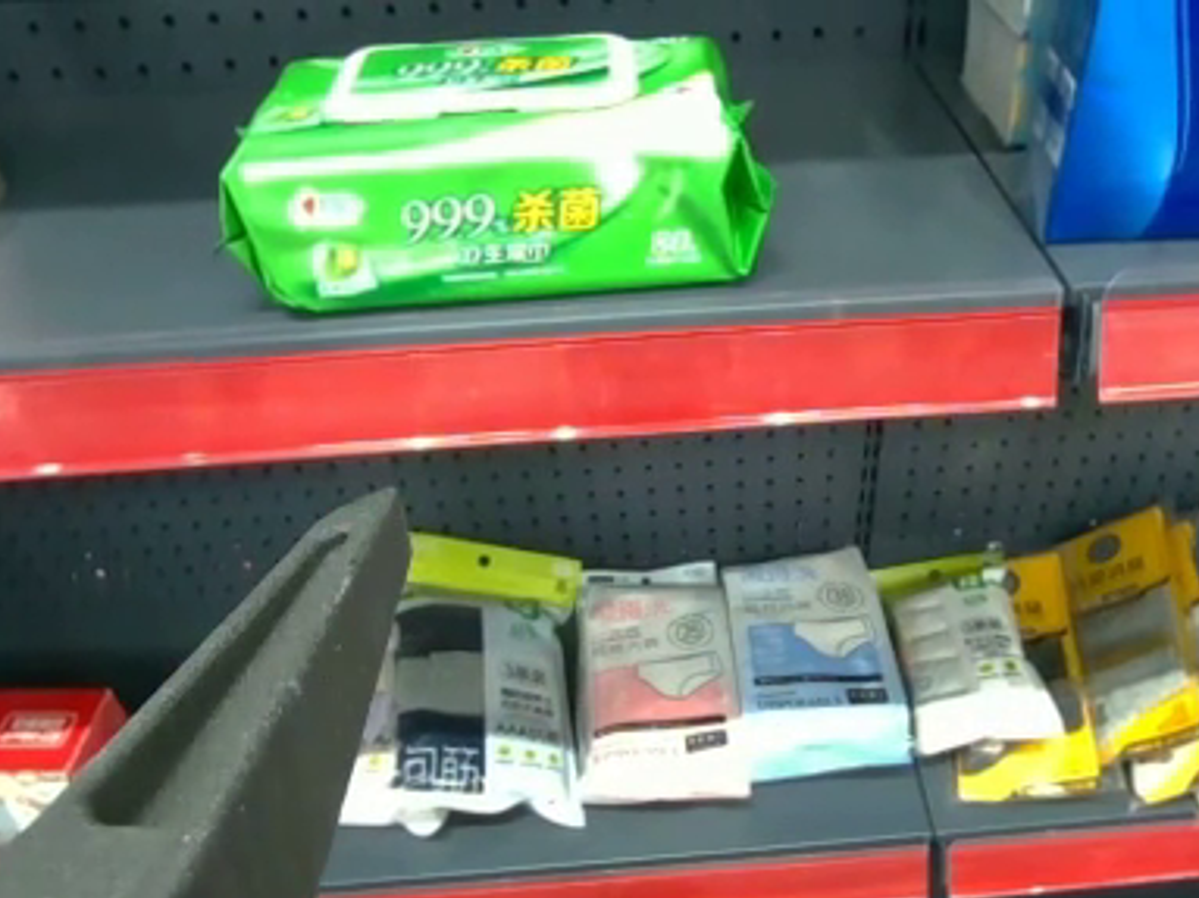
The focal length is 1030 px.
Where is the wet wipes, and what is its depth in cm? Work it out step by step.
Pixel: (505, 161)
Opposite edges: (222, 188), (752, 151)
Apparent size = √((752 - 222)² + (188 - 151)²) = 531 px
Physical size ≈ 18.8 cm
Depth = focal length × physical size / apparent size = 1030 × 18.8 / 531 = 36.5 cm
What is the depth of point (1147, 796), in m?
0.722
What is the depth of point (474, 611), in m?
0.775
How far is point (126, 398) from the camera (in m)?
0.382
